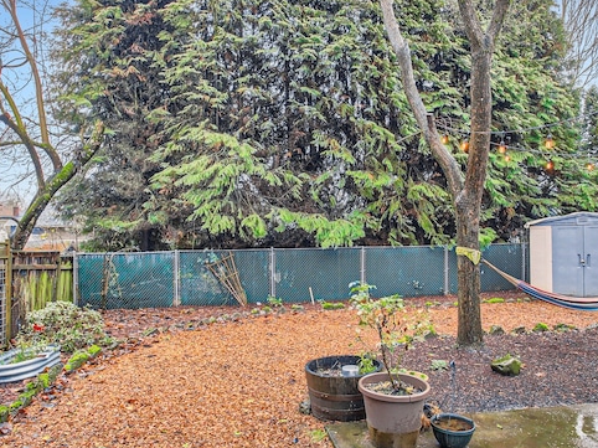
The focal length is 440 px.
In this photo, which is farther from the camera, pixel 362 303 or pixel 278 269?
pixel 278 269

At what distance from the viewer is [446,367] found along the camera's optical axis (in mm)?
3981

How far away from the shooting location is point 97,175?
897 cm

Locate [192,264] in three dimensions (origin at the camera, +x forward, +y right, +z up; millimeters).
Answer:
(7887, -1917, -743)

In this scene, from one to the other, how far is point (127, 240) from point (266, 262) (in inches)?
116

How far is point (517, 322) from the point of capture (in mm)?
6474

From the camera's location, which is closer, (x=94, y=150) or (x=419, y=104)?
(x=419, y=104)

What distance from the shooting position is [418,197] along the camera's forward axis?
8936 millimetres

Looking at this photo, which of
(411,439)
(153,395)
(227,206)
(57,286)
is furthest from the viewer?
(227,206)

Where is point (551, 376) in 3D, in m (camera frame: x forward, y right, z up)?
(3.80, 2.20, -1.33)

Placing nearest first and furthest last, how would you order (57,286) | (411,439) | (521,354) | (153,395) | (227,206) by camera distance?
1. (411,439)
2. (153,395)
3. (521,354)
4. (57,286)
5. (227,206)

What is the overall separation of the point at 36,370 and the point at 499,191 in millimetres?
8939

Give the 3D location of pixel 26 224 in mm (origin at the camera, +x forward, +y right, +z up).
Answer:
(7703, -4800, -4)

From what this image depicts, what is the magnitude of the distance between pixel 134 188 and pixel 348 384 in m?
7.02

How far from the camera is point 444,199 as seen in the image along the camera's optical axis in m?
9.05

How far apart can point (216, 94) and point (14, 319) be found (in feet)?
17.6

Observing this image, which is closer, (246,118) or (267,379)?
(267,379)

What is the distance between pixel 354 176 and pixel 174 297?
407cm

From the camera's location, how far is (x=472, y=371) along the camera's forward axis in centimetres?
390

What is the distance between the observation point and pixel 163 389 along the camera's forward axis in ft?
12.3

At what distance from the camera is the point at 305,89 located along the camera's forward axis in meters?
8.75

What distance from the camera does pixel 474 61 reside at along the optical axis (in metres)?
4.58

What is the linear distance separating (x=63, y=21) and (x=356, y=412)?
1014cm
